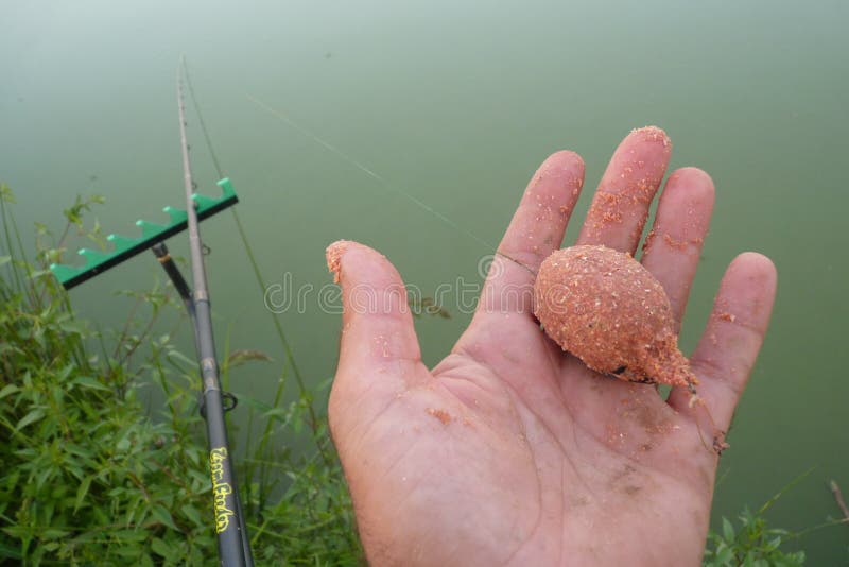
Longest visible extent of the green rod rest? Answer: It comes to about 270 mm.
